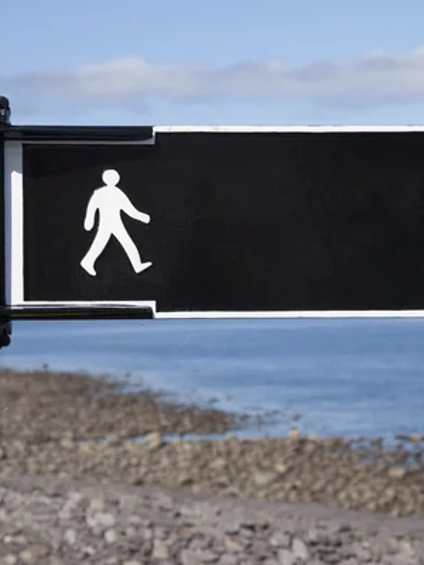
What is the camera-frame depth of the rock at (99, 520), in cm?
1122.7
